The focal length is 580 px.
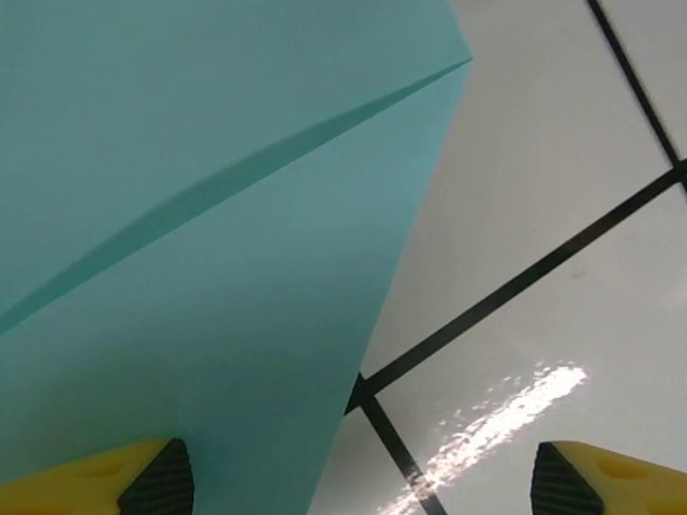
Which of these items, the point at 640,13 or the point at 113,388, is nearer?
the point at 113,388

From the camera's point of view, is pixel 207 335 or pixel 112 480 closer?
pixel 112 480

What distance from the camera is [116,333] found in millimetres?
114

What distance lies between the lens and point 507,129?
0.14 m

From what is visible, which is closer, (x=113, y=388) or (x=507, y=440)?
(x=113, y=388)

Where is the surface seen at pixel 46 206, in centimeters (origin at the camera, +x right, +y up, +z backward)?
(-5.8, 1.0, -11.3)

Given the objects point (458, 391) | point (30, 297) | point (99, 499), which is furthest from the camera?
point (458, 391)

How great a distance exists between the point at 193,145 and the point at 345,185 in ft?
0.11

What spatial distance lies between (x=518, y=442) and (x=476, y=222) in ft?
0.17

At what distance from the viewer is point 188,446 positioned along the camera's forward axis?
117 mm

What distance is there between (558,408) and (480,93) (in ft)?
0.25

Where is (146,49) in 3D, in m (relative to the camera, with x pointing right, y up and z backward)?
(-0.040, 0.042, -0.118)

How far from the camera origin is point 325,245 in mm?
124

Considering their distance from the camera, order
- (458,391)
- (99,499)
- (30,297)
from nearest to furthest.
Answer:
(99,499) < (30,297) < (458,391)

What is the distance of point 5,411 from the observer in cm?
10.9

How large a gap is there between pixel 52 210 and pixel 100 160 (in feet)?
0.04

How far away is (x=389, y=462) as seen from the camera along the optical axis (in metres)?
0.13

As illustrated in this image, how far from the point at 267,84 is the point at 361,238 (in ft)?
0.13

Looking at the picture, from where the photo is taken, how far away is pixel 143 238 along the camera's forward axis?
11.6 centimetres

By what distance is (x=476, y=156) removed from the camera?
13.5cm

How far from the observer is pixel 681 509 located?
68 millimetres

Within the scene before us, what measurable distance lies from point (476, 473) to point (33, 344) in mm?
98

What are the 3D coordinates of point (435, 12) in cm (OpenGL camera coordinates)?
(2.1, 5.6, -13.3)
